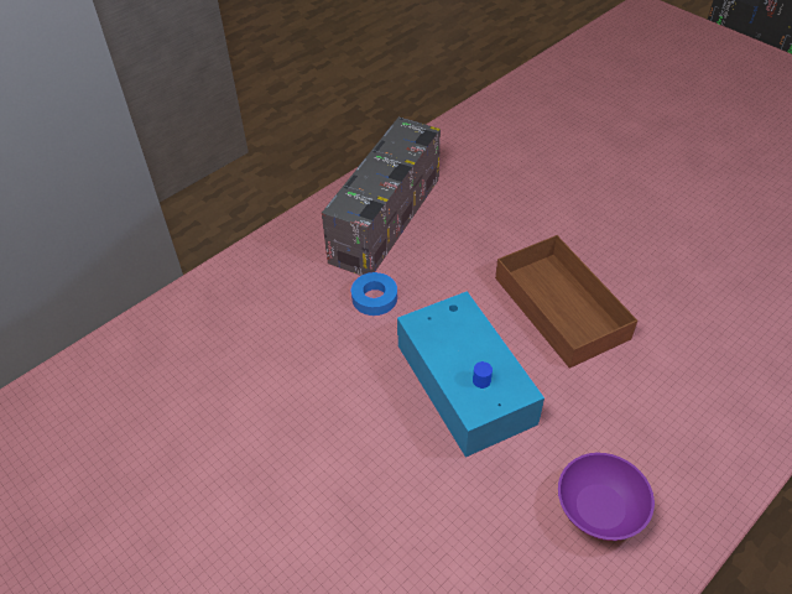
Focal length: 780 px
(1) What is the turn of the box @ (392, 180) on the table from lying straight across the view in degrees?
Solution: around 64 degrees
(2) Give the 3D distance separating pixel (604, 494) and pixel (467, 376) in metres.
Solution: around 0.210m
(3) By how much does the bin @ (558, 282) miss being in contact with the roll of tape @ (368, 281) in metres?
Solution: around 0.147m
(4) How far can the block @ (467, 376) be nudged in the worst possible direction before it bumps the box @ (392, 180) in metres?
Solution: around 0.129m
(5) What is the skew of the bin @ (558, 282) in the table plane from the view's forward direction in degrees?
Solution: around 26 degrees
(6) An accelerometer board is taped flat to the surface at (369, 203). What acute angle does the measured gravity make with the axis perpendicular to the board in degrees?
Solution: around 0 degrees
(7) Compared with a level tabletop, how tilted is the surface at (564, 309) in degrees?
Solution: around 0 degrees
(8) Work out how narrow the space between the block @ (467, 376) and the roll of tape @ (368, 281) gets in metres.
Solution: around 0.060m
